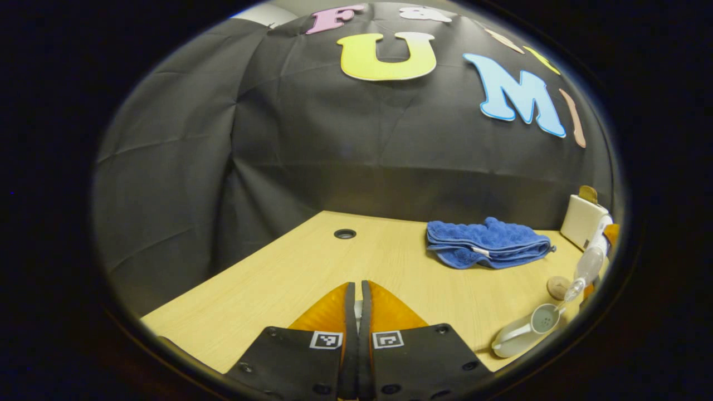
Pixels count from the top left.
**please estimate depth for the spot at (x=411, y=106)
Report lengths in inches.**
approximately 17.1 in

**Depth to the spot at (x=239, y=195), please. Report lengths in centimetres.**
approximately 63.1 cm

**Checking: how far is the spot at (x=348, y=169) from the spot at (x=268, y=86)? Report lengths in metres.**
approximately 0.517 m

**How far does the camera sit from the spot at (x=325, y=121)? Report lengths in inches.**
approximately 20.2 in

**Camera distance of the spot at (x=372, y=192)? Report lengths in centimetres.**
approximately 55.1 cm

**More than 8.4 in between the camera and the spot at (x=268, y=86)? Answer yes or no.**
yes

